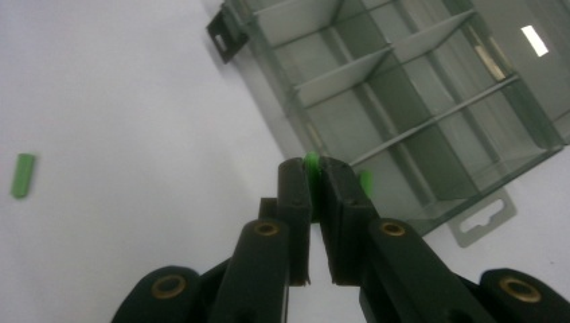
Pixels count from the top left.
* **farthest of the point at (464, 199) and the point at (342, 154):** point at (342, 154)
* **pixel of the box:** (417, 115)
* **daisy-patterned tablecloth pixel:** Not in frame.
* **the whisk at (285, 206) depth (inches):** Whisk not visible.
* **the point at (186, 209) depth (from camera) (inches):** 6.8
